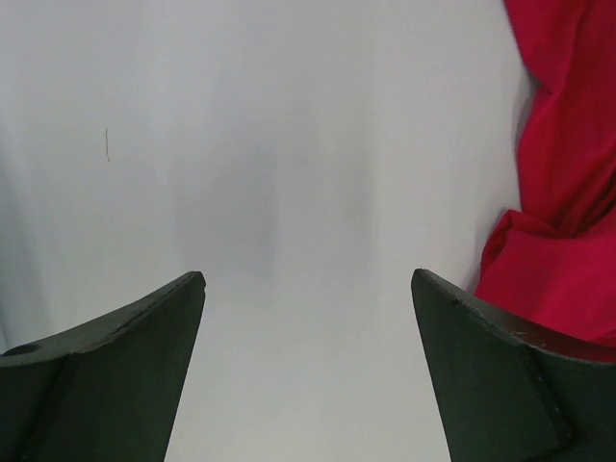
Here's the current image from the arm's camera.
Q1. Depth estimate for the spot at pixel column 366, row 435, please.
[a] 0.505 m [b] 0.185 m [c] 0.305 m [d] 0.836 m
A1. [c]

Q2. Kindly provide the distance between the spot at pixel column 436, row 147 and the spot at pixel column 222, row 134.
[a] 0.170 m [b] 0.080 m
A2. [a]

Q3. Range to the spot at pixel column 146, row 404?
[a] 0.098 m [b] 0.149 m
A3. [a]

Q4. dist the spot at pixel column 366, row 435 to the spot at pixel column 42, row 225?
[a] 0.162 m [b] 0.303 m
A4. [b]

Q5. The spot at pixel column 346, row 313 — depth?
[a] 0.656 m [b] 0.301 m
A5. [b]

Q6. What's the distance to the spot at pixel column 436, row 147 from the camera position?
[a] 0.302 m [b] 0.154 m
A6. [a]

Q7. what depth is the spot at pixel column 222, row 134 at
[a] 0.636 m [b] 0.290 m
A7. [b]

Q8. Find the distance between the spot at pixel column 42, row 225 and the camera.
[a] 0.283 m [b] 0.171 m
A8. [a]

